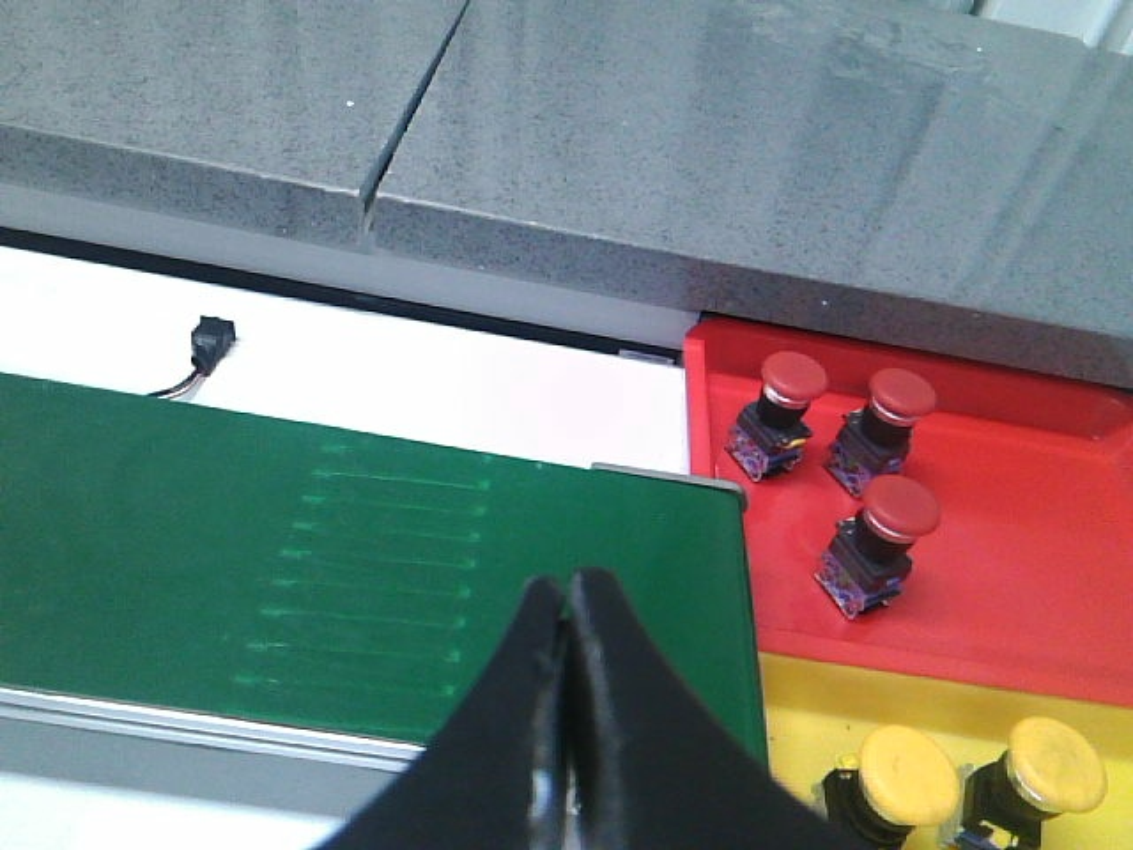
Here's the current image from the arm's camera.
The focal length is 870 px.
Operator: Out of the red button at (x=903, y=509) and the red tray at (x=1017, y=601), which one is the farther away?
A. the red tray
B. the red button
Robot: A
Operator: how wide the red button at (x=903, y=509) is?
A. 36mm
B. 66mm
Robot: A
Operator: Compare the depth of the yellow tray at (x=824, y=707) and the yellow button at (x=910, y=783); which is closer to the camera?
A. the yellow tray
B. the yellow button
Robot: B
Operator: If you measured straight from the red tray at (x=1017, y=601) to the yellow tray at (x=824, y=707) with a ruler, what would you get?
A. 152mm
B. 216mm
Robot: A
